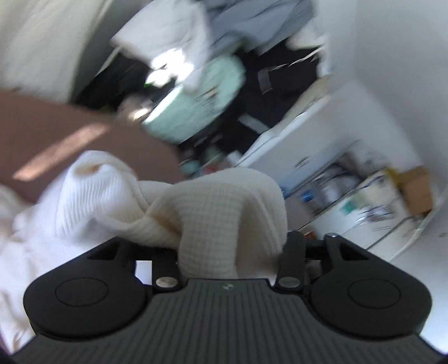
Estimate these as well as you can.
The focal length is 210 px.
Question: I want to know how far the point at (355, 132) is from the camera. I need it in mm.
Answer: 2567 millimetres

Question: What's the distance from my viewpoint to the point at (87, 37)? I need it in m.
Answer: 0.581 metres

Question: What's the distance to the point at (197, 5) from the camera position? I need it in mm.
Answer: 804 millimetres

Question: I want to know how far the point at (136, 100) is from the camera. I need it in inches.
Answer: 40.2 inches

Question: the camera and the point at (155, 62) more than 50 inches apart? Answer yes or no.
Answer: No

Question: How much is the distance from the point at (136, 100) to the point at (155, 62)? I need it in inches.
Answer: 13.6 inches

